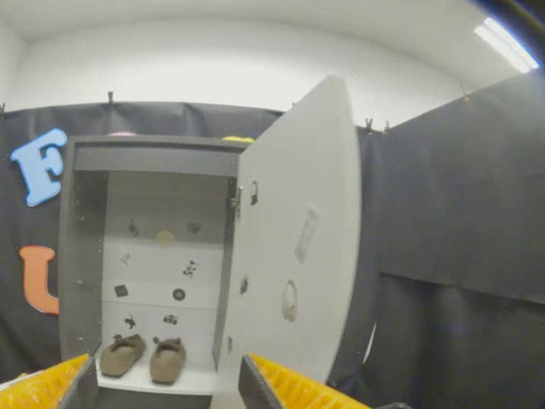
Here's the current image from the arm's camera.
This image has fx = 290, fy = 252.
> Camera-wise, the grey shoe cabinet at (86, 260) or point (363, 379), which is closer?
The grey shoe cabinet at (86, 260)
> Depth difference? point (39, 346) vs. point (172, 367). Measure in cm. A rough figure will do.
16 centimetres
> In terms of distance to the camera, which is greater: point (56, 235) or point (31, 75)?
Point (31, 75)
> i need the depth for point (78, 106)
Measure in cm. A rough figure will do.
93 centimetres
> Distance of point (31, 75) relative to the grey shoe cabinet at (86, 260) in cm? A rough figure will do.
131 centimetres
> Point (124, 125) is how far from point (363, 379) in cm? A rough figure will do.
162 centimetres
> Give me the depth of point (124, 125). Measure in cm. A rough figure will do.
101 centimetres
